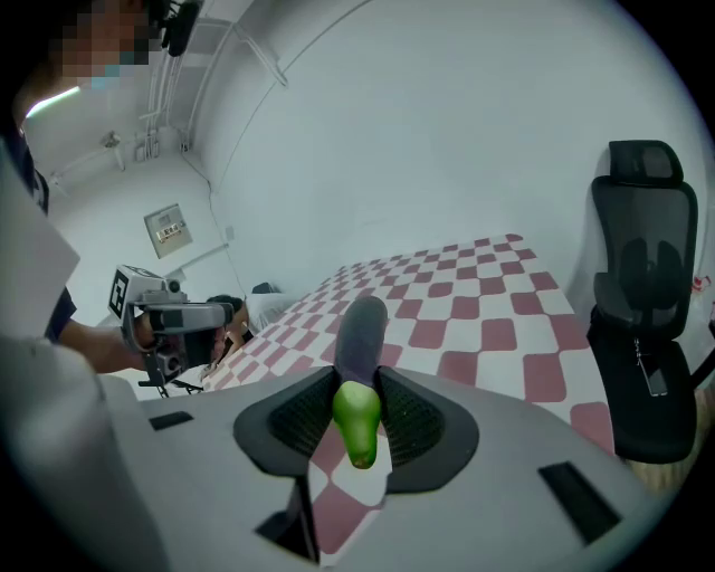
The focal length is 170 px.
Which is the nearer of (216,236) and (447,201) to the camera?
(447,201)

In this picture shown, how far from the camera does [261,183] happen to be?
109.5 cm

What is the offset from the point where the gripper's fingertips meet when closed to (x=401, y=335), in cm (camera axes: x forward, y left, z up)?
(25.5, -10.4, -6.4)

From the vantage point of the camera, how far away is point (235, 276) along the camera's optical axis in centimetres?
188.2

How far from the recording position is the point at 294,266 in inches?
54.58

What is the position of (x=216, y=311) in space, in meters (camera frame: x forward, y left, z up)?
(0.149, 0.153, -0.030)

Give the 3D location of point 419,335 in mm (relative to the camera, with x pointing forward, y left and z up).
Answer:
(340, -131, -112)

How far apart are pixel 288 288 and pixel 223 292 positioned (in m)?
0.990

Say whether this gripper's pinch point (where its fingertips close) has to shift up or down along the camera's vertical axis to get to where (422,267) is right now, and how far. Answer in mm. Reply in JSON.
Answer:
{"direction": "up", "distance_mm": 115}

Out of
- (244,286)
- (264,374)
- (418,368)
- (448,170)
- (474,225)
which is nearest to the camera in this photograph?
(418,368)

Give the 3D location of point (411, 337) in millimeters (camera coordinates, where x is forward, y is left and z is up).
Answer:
(343, -115, -117)

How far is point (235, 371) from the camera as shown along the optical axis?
466 millimetres

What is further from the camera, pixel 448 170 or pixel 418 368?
pixel 448 170

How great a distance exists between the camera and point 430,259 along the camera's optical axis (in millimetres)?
662

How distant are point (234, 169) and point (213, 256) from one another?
1093mm

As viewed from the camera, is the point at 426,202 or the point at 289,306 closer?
the point at 426,202

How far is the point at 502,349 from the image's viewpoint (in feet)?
0.730

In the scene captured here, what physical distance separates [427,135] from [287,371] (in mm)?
961

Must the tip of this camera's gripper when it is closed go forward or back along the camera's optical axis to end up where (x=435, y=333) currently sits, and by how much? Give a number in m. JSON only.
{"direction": "forward", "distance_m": 0.220}

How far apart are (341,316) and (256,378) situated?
31.9 centimetres

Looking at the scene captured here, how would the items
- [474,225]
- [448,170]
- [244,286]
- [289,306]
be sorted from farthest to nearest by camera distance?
[244,286] → [289,306] → [474,225] → [448,170]

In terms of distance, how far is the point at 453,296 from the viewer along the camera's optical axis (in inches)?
15.93

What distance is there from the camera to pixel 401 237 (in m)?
0.821

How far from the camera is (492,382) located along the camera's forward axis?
0.188m

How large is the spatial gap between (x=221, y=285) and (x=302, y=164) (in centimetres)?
179.0

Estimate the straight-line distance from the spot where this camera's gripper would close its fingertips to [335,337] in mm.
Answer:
362

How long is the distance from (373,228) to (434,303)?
0.582 metres
